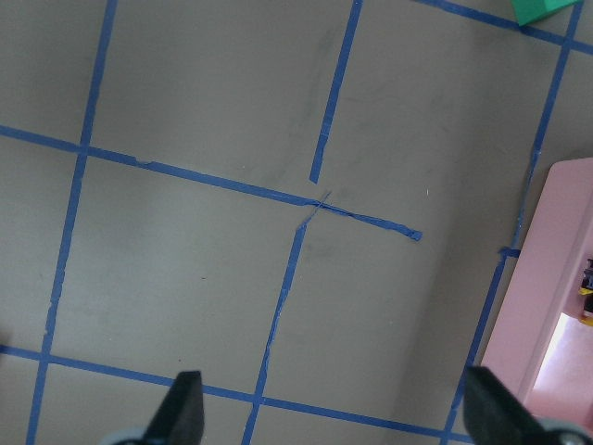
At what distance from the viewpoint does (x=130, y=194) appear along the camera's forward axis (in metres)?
0.458

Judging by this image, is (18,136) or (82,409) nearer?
(18,136)

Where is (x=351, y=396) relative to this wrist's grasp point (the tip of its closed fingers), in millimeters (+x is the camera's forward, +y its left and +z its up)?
(348, -52, -146)

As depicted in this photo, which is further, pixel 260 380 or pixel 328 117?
pixel 260 380

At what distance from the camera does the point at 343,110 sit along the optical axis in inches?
18.11

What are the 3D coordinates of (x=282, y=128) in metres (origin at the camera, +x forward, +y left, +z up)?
(0.458, 0.017, 0.102)

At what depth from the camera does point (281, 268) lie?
0.481m

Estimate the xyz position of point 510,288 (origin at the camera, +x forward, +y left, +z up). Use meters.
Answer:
(0.494, -0.245, -0.075)

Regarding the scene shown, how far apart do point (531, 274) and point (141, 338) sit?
434mm

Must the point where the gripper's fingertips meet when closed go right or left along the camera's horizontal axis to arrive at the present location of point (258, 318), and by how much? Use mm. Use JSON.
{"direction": "left", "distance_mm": 57}

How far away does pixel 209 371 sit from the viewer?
0.492 metres

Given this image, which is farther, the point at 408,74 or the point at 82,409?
the point at 82,409

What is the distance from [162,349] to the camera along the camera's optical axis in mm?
485

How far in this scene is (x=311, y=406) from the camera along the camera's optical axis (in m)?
0.507

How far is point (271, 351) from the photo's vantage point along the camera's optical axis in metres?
0.494

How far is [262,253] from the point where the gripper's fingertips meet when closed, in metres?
0.321

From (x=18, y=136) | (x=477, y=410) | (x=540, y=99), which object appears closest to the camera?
(x=477, y=410)

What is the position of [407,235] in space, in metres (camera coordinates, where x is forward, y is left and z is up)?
(0.485, -0.123, -0.014)

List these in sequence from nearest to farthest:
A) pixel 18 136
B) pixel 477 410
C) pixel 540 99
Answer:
pixel 477 410
pixel 18 136
pixel 540 99

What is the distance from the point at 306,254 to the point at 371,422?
221 millimetres

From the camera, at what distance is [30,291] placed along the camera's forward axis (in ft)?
1.529

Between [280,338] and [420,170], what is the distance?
0.808 feet

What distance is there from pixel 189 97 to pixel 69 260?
0.711 ft

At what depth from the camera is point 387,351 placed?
50.4cm

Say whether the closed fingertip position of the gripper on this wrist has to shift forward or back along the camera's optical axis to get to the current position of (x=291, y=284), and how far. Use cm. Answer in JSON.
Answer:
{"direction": "forward", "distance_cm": 32.4}

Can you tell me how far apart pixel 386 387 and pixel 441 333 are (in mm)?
92

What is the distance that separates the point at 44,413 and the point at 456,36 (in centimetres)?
61.7
